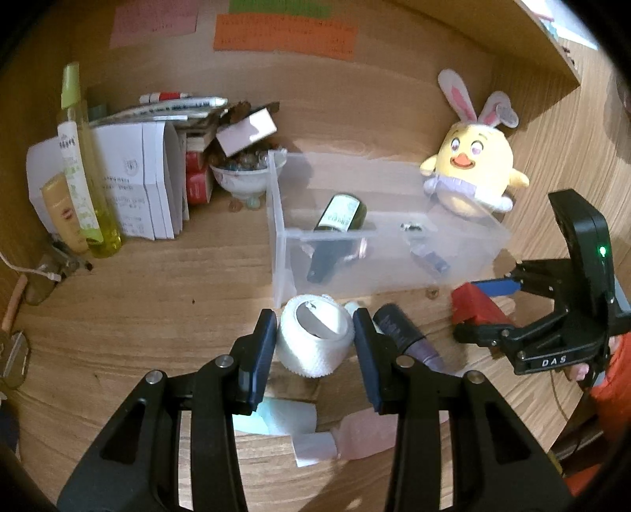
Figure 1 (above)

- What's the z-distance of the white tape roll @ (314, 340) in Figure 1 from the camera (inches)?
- 3.9 inches
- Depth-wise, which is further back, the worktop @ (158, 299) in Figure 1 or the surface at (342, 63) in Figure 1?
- the surface at (342, 63) in Figure 1
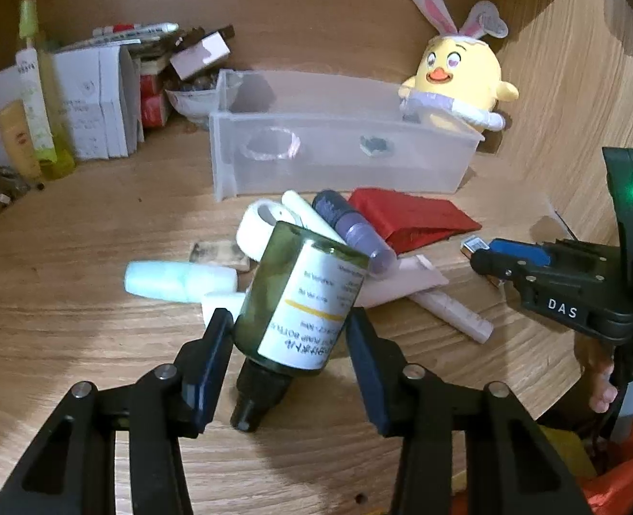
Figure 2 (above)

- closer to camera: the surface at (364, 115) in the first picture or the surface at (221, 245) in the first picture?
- the surface at (221, 245) in the first picture
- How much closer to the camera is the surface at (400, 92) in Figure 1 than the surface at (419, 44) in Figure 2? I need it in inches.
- 2.7 inches
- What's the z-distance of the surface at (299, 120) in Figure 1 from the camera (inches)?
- 13.2 inches
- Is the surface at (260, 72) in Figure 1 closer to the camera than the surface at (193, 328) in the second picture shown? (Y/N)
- N
